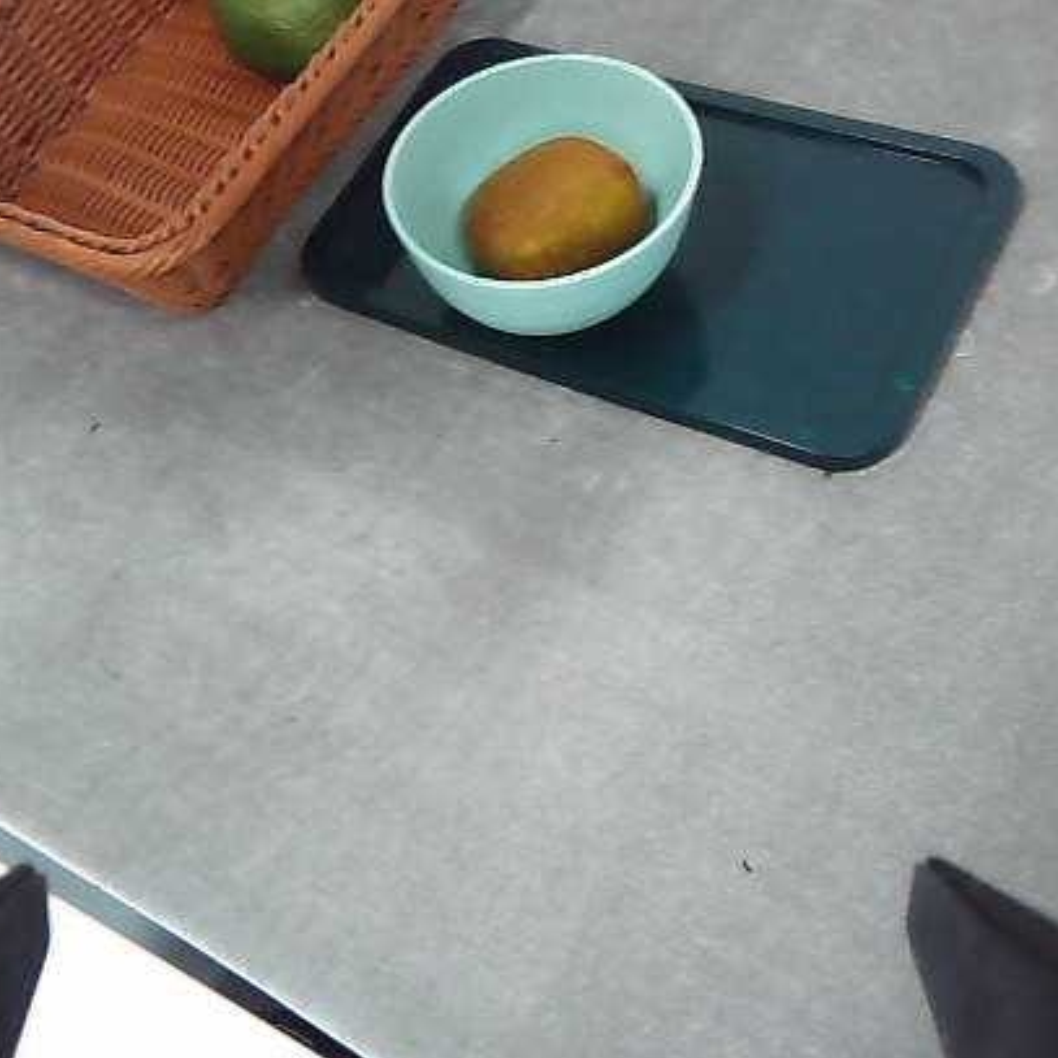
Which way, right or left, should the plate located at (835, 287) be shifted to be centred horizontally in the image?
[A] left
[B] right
[A] left
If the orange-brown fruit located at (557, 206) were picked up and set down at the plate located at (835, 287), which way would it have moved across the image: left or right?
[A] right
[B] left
[A] right
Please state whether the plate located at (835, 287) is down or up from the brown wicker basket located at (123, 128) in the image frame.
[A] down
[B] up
[A] down
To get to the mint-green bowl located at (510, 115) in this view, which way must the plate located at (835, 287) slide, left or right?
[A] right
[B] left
[B] left
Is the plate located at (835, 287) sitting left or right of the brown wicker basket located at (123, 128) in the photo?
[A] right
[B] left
[A] right
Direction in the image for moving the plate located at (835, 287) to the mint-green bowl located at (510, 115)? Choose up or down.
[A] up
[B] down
[A] up
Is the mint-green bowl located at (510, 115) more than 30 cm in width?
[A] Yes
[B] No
[B] No
